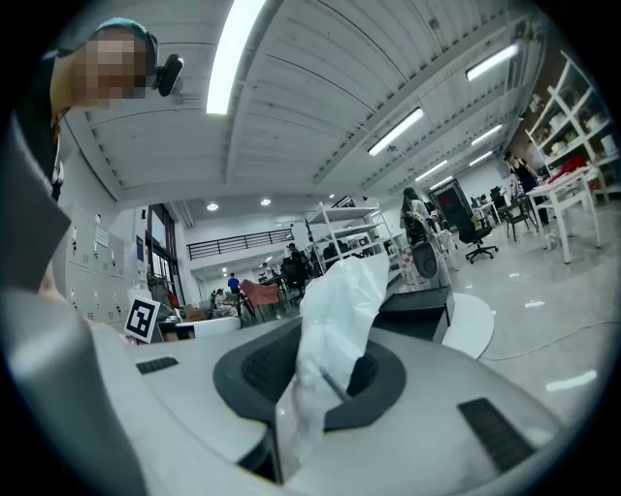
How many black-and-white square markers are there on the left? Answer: Just one
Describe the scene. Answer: A fisheye view shows a large indoor workspace with a white ceiling, long bright lights and a glossy floor. A crumpled whitish, translucent sheet or bag is at the gripper in the foreground, and a person wearing a cap leans in at the upper left. Shelves, tables, chairs and other people are visible in the background.
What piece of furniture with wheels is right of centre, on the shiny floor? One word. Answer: Chair
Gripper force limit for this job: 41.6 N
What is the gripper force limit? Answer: 41.6 N
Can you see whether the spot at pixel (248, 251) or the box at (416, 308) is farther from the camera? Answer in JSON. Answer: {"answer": "spot at pixel (248, 251)"}
